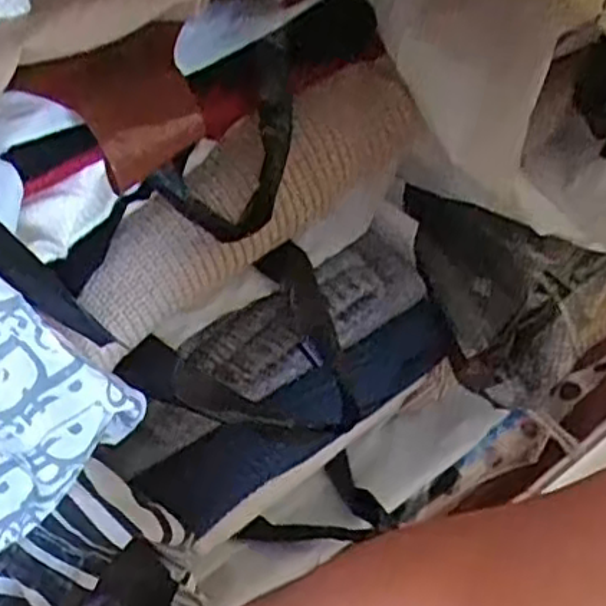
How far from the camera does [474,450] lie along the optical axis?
615 mm

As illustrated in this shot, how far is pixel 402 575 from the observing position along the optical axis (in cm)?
27.7

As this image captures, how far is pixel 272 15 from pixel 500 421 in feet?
1.15

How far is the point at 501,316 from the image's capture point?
54.0 centimetres

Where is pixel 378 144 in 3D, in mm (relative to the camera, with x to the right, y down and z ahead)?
(42, -90, 485)

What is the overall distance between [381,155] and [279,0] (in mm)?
125

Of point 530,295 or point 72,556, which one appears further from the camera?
point 530,295

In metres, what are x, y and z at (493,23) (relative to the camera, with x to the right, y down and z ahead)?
(0.101, -0.149, 0.465)

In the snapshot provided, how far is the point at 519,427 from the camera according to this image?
0.64 metres

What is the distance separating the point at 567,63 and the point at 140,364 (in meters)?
0.30

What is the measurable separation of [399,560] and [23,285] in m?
0.20

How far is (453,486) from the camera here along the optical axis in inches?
23.75

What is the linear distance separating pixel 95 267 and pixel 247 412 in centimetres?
10.8

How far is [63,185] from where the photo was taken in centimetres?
38.6

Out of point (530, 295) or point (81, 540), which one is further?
point (530, 295)

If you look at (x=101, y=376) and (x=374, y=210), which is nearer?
(x=101, y=376)

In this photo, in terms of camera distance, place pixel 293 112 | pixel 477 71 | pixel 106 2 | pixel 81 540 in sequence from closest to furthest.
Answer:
pixel 106 2, pixel 81 540, pixel 293 112, pixel 477 71

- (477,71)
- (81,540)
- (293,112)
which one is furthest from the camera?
(477,71)

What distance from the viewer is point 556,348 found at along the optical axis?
53.2 cm

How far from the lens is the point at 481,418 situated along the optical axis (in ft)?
2.04

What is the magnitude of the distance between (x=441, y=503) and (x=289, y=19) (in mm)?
356

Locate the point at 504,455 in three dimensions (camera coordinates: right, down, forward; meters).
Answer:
(0.152, 0.117, 0.629)

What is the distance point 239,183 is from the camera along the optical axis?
439 mm
